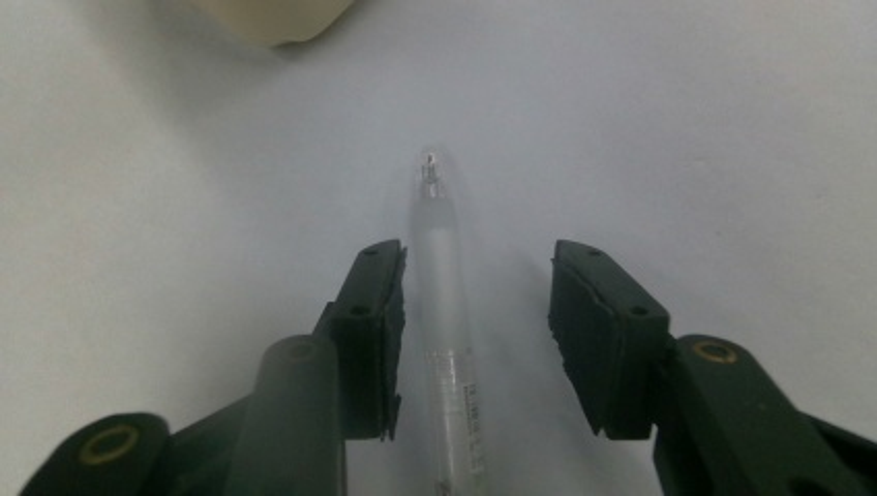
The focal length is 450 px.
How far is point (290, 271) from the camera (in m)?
0.123
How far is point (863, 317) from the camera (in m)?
0.114
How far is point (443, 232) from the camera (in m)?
0.122
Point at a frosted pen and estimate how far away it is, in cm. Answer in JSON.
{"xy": [458, 449], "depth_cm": 11.2}
